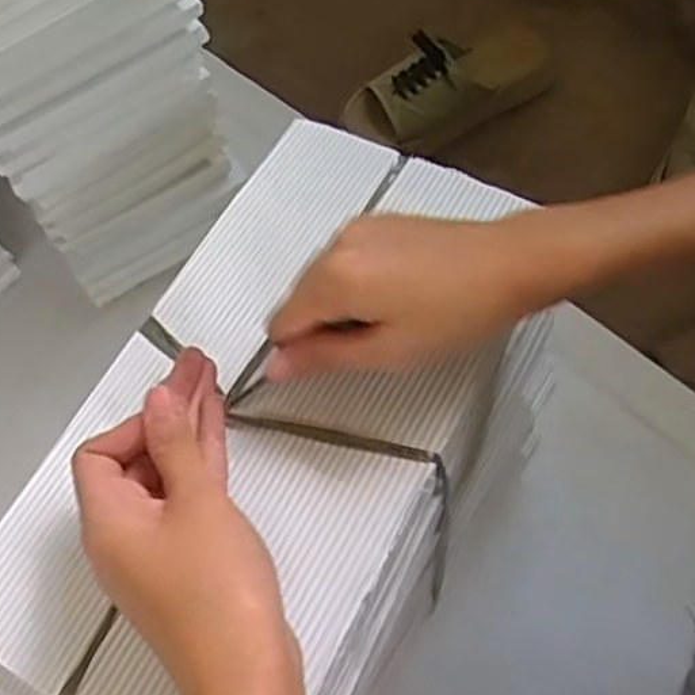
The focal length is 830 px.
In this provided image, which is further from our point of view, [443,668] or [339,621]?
[443,668]

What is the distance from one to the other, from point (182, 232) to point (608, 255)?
44.9 cm

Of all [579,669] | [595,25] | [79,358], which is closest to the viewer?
[579,669]

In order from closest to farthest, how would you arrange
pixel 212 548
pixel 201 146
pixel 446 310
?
pixel 212 548 → pixel 446 310 → pixel 201 146

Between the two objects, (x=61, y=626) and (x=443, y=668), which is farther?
(x=443, y=668)

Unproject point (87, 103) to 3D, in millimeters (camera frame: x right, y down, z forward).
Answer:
(-175, -165, 545)

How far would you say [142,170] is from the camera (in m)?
0.638

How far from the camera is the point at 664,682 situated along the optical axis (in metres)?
0.576

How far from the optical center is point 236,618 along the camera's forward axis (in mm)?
282

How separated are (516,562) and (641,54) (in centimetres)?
56.9

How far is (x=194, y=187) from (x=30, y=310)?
0.598 feet

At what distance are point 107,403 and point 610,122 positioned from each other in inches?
25.43

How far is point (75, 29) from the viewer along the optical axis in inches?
18.85

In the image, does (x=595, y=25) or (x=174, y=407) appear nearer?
(x=174, y=407)

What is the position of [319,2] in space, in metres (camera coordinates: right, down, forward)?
(-0.035, -0.429, 0.983)

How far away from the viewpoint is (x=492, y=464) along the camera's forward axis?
62.2 cm

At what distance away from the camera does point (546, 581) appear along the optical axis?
60.4 centimetres

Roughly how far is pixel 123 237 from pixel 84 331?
9.6 centimetres

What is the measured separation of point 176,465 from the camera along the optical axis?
1.033 ft

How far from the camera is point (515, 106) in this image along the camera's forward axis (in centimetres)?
81.2

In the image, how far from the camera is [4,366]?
717 millimetres

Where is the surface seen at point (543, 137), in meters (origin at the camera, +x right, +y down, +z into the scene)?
(0.201, -0.215, 0.826)

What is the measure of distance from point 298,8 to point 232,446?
783 mm
